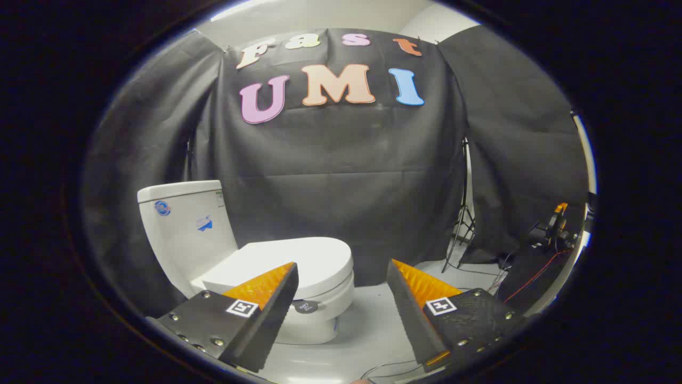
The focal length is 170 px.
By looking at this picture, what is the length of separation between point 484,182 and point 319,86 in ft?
3.584

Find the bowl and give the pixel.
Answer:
(319, 314)

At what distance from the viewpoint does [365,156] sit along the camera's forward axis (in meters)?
0.800

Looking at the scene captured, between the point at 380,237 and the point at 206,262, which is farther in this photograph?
the point at 380,237

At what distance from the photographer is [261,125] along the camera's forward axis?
2.521ft

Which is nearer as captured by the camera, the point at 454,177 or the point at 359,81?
the point at 359,81

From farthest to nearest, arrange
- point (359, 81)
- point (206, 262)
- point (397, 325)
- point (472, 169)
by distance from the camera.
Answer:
point (472, 169) > point (359, 81) > point (397, 325) > point (206, 262)

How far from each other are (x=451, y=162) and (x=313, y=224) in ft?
2.721

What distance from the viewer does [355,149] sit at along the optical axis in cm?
79.9

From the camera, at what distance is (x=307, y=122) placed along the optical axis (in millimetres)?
775

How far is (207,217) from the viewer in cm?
47.1

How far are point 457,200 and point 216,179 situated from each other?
4.578 ft

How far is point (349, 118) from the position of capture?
0.770 metres

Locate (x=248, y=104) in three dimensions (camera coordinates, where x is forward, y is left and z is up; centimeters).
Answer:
(73.4, 54.8, 61.3)

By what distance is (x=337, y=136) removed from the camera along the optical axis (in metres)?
0.789

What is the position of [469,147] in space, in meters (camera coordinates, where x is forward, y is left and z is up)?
(0.816, -0.747, 0.356)

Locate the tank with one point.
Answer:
(186,229)

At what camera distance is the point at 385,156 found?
2.615 feet

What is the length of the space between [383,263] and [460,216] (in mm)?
602
